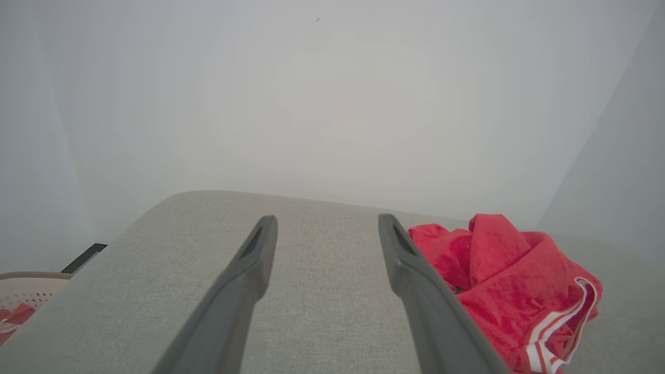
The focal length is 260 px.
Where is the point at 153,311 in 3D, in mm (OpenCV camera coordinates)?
(-179, 135, 248)

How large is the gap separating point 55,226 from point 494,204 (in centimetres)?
120.7

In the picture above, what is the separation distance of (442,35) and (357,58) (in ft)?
0.617

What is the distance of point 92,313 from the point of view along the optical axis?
0.796 feet

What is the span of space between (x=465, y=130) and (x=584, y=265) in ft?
1.233

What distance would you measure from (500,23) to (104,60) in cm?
84.1

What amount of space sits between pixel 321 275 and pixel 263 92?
418 millimetres

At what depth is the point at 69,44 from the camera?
49.2 cm

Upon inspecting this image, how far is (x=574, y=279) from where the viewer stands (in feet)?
0.917

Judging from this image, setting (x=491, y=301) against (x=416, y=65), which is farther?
(x=416, y=65)

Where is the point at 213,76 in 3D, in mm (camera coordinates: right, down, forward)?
(-252, -216, 539)

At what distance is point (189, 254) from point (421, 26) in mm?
588

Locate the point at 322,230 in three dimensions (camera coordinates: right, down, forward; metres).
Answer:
(-0.013, 0.082, 0.393)

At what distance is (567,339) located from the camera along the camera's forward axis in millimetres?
249

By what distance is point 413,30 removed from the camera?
20.60 inches

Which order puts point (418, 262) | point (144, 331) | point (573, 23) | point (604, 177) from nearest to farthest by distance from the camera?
point (418, 262) → point (144, 331) → point (573, 23) → point (604, 177)

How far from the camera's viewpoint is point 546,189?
0.748 metres

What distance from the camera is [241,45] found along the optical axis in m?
0.514

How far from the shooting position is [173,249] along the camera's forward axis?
33.2 cm

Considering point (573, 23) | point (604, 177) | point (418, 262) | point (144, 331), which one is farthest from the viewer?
point (604, 177)

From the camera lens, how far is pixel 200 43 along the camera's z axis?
1.667 feet

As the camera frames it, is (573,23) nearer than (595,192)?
Yes

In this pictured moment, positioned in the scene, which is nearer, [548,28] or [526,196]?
[548,28]
